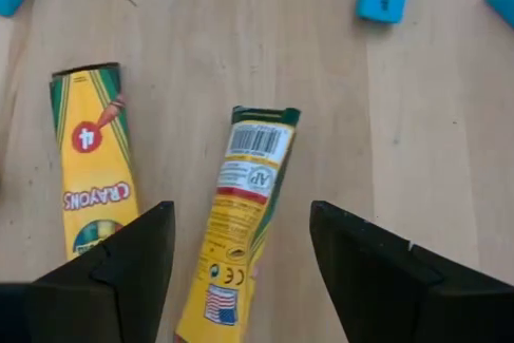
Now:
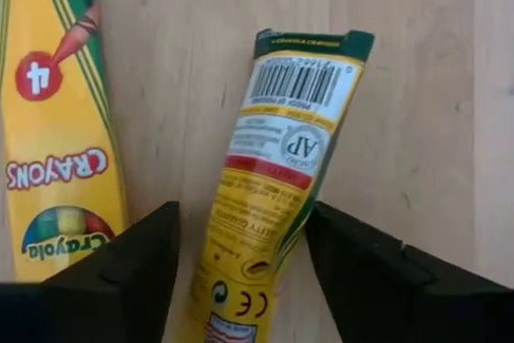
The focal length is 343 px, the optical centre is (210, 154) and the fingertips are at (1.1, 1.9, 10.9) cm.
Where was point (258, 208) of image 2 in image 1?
[235, 217]
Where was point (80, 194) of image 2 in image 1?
[113, 212]
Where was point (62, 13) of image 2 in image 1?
[102, 97]
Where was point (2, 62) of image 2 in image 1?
[63, 128]
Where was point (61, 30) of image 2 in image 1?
[101, 107]
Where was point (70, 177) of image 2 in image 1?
[106, 201]
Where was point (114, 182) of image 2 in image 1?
[134, 204]
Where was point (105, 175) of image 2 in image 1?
[128, 200]
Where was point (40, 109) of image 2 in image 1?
[87, 157]
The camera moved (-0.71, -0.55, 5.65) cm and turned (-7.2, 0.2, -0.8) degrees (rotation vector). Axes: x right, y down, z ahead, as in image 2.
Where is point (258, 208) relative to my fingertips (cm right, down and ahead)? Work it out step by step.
In image 1: (235, 217)
Lens distortion: small
Without the rotation = (235, 217) rotated by (7.2, -0.2, 0.8) degrees = (233, 174)
Disparity in y = 174 - 208 = -34 px
Pixels from centre = 174 - 154 = 20 px
Depth = (focal length * move down - pixels from centre * move ahead) / disparity = (343 * (-0.55) - 20 * 5.65) / (-34) = (-188.65 - 113) / (-34) = -301.65 / (-34) = 8.9 cm
Right of the camera = (x - centre x) * depth / focal length = (258 - 210) * 8.9 / 343 = 1.2 cm
Down from the camera = (y - centre y) * depth / focal length = (208 - 154) * 8.9 / 343 = 1.4 cm
Offset = (right, down, depth) - fingertips = (1.2, 1.4, 8.9) - (1.1, 1.9, 10.9) = (0.1, -0.5, -2.0) cm
Between the fingers? maybe
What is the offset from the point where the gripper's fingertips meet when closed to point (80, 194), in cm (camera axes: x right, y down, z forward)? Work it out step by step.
In image 1: (113, 212)
Lens distortion: small
Without the rotation = (113, 212) rotated by (7.2, -0.2, 0.8) degrees = (112, 167)
Disparity in x = 112 - 80 = 32 px
Pixels from centre = 112 - 210 = -98 px
Depth = (focal length * move right - pixels from centre * move ahead) / disparity = (343 * (-0.71) - (-98) * 5.65) / 32 = (-243.53 - (-553.7)) / 32 = 310.17 / 32 = 9.7 cm
Right of the camera = (x - centre x) * depth / focal length = (80 - 210) * 9.7 / 343 = -3.7 cm
Down from the camera = (y - centre y) * depth / focal length = (194 - 154) * 9.7 / 343 = 1.1 cm
Offset = (right, down, depth) - fingertips = (-3.7, 1.1, 9.7) - (1.1, 1.9, 10.9) = (-4.8, -0.8, -1.2) cm
Between the fingers? maybe
